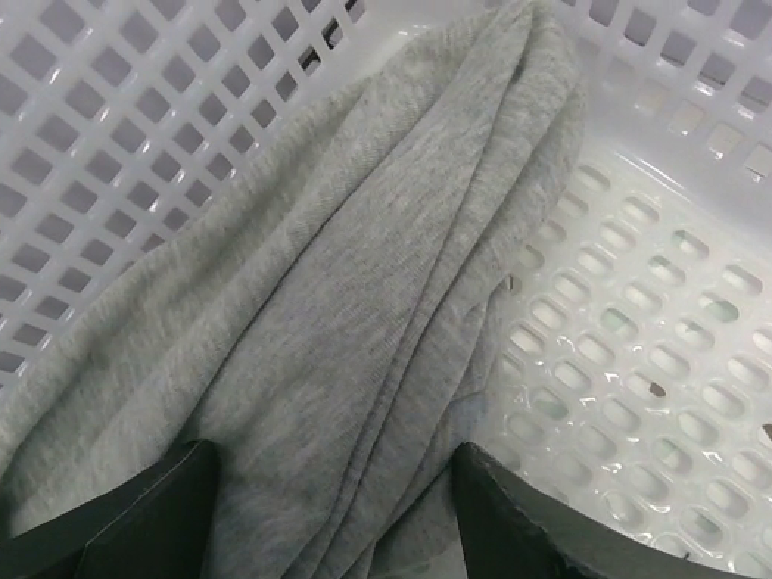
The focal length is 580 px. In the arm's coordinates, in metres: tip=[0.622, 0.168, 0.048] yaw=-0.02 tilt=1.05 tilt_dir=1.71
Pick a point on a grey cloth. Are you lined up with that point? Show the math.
Grey cloth: pixel (314, 327)
Where the gripper would land if lowered vertically: (332, 453)
Gap right in the image ~ 0.002 m
Gap up in the image ~ 0.028 m
Image right, in the arm's axes = (cos(yaw), sin(yaw)) = (cos(-0.02), sin(-0.02)) = (1.000, -0.020)
Image up, in the arm's axes = (-sin(yaw), cos(yaw)) = (0.020, 1.000)
Move = gap right * image right + gap up * image up = 0.002 * (1.000, -0.020) + 0.028 * (0.020, 1.000) = (0.003, 0.028) m
New position = tip + move = (0.622, 0.168) + (0.003, 0.028) = (0.625, 0.196) m
Distance to move = sqrt(0.003**2 + 0.028**2) = 0.028 m
Lined up (within 0.02 m)? 0.028 >= 0.02, so no
